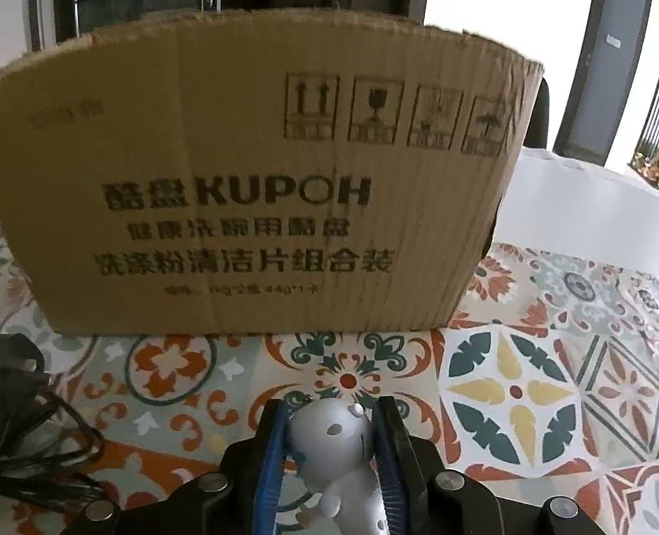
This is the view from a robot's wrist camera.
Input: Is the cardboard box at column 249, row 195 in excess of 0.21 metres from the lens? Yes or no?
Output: no
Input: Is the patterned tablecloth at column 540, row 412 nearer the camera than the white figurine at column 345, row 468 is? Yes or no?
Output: no
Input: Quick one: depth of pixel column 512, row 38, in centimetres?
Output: 106.5
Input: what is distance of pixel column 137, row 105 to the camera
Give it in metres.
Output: 0.110
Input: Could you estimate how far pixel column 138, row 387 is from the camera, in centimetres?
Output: 16.7
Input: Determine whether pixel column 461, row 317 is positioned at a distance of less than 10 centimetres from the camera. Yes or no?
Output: no
